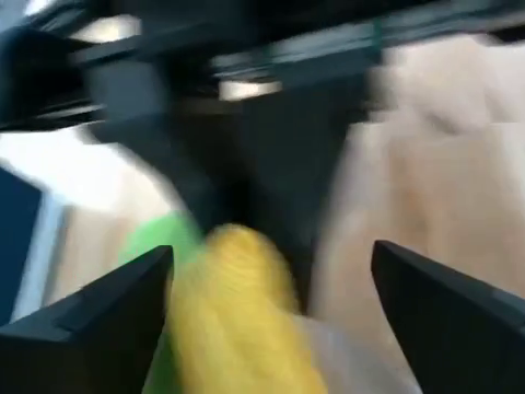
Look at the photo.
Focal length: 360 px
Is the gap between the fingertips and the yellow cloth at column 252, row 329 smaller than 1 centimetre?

no

